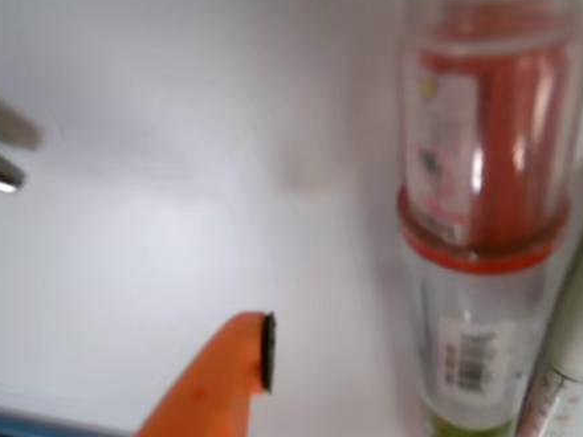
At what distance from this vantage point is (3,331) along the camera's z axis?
10.3cm

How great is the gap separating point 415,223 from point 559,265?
0.04m

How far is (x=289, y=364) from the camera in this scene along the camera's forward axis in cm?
10.6

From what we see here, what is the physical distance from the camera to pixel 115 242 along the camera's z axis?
8.6 centimetres

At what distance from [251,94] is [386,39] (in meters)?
0.02

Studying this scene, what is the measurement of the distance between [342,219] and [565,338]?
0.05m

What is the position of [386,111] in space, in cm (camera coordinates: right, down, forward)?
(1.4, -1.6, 6.7)

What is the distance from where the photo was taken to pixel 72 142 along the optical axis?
7.3cm

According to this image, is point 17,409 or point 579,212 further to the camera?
point 17,409

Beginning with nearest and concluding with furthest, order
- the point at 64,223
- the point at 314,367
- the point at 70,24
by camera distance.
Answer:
1. the point at 70,24
2. the point at 64,223
3. the point at 314,367

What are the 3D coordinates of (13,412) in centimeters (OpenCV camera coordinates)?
(-7.3, 5.1, 12.5)

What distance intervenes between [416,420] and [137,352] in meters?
0.07

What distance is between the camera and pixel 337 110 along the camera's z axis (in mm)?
67

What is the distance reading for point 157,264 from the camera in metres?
0.09

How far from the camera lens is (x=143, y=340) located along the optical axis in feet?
0.34

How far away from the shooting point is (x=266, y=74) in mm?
65

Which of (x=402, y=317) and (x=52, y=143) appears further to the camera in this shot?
(x=402, y=317)

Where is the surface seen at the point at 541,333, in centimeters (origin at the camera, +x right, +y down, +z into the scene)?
(5.4, 2.5, 9.4)

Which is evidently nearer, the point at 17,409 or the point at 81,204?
the point at 81,204

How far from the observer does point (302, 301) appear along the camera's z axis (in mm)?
93

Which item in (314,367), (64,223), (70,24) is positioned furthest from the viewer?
(314,367)

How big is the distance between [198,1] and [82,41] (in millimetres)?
17

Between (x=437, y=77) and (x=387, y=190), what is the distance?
0.101 ft
